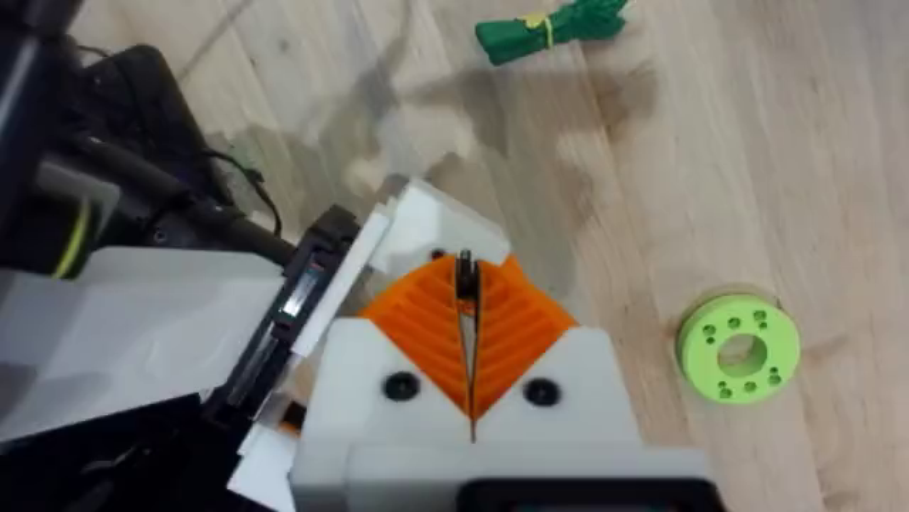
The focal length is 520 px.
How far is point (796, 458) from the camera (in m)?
0.447
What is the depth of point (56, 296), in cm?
13.5
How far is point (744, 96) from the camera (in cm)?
37.1
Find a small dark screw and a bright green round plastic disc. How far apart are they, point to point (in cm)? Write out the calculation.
Small dark screw: pixel (541, 390), depth ≈ 12.7 cm
Bright green round plastic disc: pixel (736, 320), depth ≈ 40.0 cm
Difference in the image plane ≈ 19.4 cm
Depth difference = 40.0 − 12.7 = 27.3 cm
Distance = √(difference in the image plane² + depth difference²) = √(19.4² + 27.3²) = 33.5 cm
